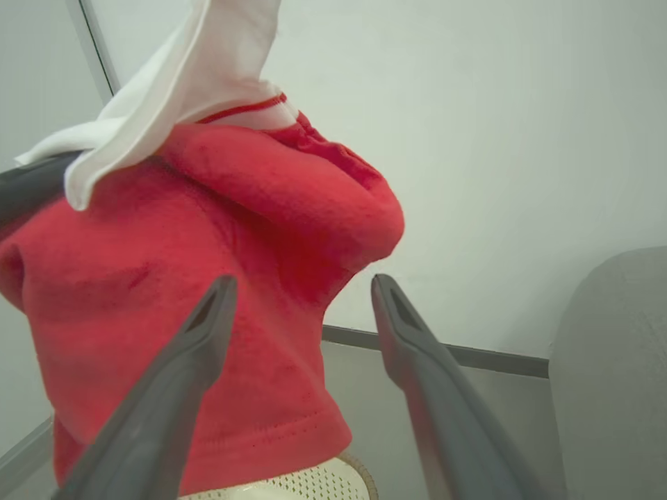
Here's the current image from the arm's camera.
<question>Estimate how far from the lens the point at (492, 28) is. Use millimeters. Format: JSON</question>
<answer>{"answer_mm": 472}</answer>
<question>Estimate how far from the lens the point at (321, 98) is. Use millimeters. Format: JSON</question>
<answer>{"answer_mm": 598}</answer>
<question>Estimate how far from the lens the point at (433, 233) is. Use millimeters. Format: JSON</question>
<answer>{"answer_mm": 628}</answer>
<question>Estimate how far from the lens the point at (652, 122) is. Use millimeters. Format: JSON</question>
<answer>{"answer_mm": 449}</answer>
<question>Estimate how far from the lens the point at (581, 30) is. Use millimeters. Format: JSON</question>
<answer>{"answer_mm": 439}</answer>
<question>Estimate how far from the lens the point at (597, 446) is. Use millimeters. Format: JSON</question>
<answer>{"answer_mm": 335}</answer>
